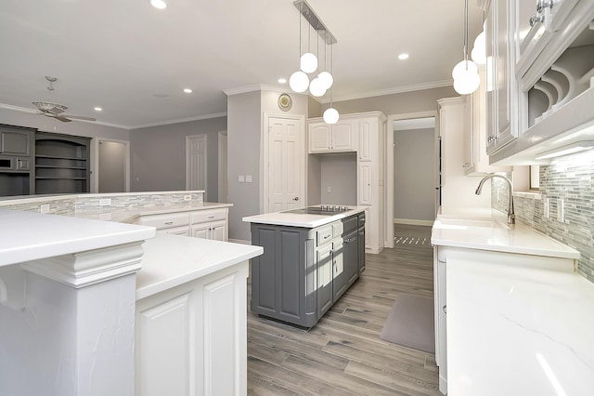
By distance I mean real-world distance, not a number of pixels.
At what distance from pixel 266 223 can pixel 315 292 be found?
698 mm

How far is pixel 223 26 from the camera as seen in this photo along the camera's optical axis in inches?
124

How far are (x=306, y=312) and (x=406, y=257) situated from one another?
2917 millimetres

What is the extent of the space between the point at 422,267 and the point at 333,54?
127 inches

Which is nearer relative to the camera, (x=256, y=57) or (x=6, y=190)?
(x=256, y=57)

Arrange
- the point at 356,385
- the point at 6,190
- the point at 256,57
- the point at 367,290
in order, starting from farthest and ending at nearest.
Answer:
the point at 6,190 > the point at 256,57 > the point at 367,290 > the point at 356,385

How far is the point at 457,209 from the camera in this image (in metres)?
3.44

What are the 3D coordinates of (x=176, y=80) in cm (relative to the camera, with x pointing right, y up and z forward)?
(-200, 195, 474)

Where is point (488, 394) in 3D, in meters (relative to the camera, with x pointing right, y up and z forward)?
(0.37, -0.38, 0.54)

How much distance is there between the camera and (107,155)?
351 inches

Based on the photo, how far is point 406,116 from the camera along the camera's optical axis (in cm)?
507

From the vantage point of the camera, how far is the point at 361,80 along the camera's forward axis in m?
4.77

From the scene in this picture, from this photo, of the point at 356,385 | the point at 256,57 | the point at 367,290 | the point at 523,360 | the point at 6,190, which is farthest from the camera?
the point at 6,190

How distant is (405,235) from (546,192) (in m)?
5.06

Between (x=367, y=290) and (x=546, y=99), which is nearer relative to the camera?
(x=546, y=99)

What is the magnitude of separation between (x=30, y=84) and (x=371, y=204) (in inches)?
244

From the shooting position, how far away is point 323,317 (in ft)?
8.42

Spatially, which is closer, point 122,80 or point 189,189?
point 122,80

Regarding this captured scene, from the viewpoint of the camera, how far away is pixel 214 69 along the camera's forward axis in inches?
169

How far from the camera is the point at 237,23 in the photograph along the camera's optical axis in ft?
10.1

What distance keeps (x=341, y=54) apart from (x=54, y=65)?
13.5 feet

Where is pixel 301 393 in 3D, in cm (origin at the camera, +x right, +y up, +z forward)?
(2, -113, 164)

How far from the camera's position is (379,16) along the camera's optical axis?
2.99 m
